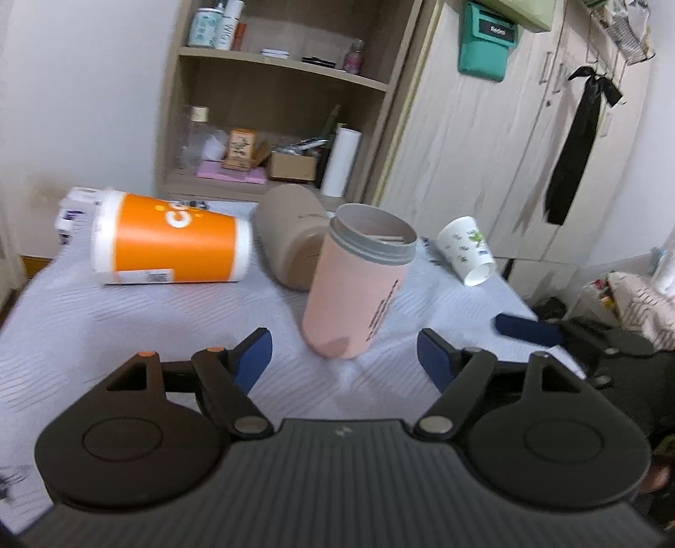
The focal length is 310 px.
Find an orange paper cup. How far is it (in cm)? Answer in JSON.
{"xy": [144, 240], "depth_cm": 21.2}
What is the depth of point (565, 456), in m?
0.040
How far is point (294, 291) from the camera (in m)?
0.302
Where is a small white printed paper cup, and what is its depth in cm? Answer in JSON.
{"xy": [460, 242], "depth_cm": 42.0}
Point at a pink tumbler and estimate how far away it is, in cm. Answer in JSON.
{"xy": [369, 246], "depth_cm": 18.8}
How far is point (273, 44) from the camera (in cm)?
73.1
